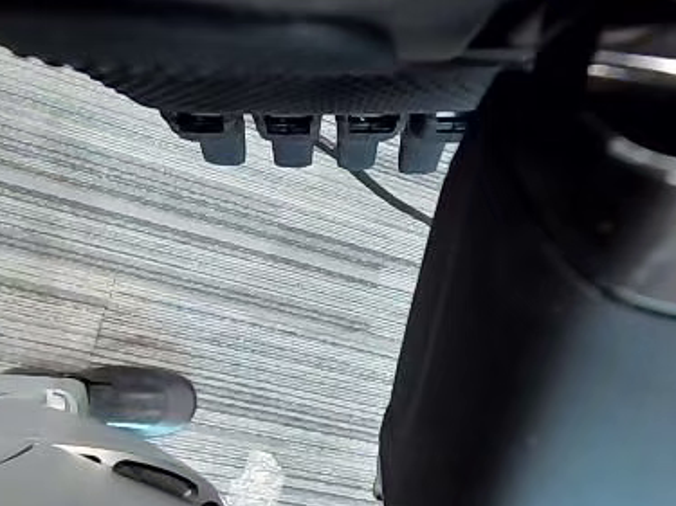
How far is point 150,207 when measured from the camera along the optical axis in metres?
0.600

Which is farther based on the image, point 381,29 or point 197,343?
point 197,343

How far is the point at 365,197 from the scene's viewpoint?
683 mm

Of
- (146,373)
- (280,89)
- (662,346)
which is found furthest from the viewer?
(146,373)

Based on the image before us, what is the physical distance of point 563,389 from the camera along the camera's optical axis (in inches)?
1.82

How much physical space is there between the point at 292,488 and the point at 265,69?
644mm

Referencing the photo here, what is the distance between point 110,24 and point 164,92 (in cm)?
2.1

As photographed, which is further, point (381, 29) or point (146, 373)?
point (146, 373)

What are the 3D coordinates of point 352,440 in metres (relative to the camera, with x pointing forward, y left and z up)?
(0.658, -0.016, -0.226)

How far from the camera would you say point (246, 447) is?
61.9cm

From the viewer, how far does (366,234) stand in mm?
680

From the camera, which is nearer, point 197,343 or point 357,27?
point 357,27

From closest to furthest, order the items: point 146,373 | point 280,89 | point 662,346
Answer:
point 662,346 < point 280,89 < point 146,373

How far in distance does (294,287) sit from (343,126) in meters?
0.551

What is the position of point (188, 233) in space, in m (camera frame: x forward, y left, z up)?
(0.611, 0.173, 0.022)

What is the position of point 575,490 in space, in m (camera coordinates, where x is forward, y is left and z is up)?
(0.050, -0.021, -0.021)

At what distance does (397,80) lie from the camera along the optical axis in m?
0.066

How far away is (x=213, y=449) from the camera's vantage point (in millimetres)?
608

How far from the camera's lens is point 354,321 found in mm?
667

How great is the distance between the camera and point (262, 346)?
631 millimetres

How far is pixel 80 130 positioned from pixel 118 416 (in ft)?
1.018

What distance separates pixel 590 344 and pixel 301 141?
0.304 ft

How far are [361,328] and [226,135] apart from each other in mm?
566
